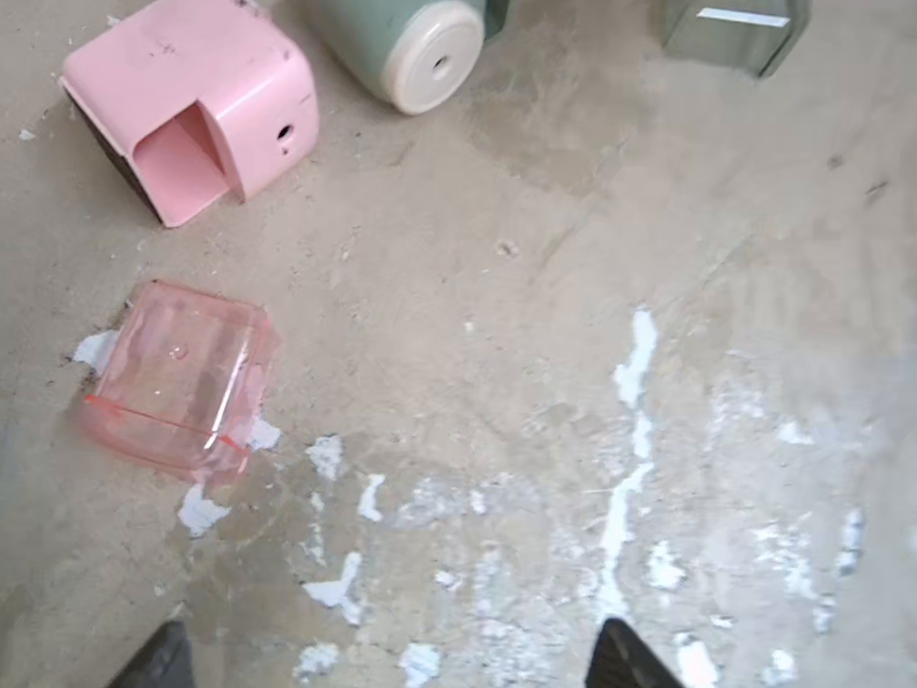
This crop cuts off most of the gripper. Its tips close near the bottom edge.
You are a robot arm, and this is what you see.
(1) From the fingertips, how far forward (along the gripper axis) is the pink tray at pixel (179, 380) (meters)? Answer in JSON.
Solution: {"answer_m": 0.141}
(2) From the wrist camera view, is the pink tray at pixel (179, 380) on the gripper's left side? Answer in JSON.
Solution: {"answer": true}
